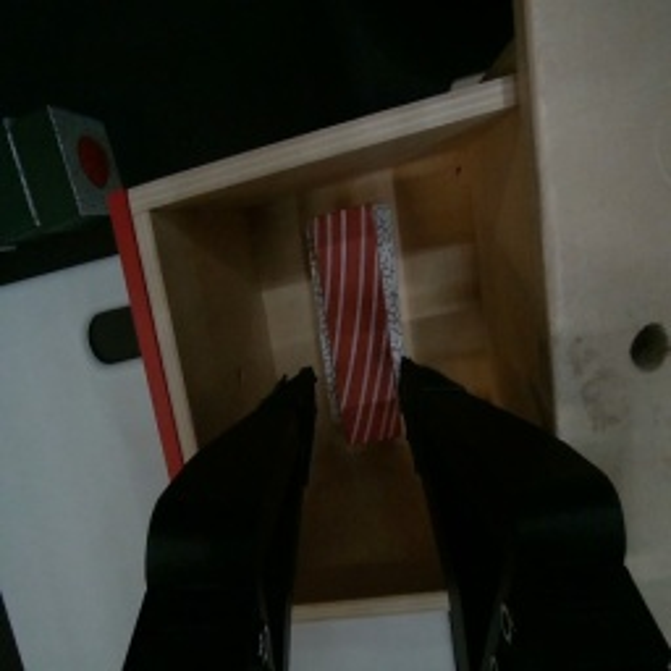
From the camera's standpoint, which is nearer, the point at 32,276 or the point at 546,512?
the point at 546,512

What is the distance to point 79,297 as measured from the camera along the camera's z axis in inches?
9.39

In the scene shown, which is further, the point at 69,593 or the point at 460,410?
the point at 69,593

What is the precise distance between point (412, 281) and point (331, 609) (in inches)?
4.75

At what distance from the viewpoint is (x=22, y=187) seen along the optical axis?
0.639 ft

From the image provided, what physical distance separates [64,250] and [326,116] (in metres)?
0.16

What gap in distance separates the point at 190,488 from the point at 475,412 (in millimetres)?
66

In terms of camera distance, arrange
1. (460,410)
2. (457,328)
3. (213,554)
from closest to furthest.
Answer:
(213,554), (460,410), (457,328)

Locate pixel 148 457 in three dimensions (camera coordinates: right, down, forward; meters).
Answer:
(-0.112, 0.054, 0.246)

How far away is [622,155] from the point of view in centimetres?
10.1

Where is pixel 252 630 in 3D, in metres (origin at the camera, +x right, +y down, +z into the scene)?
(-0.014, 0.037, 0.069)

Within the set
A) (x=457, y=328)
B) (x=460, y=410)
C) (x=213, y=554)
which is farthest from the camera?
(x=457, y=328)

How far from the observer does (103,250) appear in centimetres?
23.3

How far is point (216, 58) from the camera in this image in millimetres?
210

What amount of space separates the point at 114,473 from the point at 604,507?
25.8 cm

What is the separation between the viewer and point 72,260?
0.776 ft

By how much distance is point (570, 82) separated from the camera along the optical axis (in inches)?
3.93

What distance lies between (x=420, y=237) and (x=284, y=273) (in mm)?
70

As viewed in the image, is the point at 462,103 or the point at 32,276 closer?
the point at 462,103

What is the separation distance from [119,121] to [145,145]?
17 millimetres

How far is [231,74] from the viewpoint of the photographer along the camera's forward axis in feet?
0.69

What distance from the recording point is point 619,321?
0.350 feet

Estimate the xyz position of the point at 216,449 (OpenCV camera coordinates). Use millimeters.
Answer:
(-26, 19, 91)
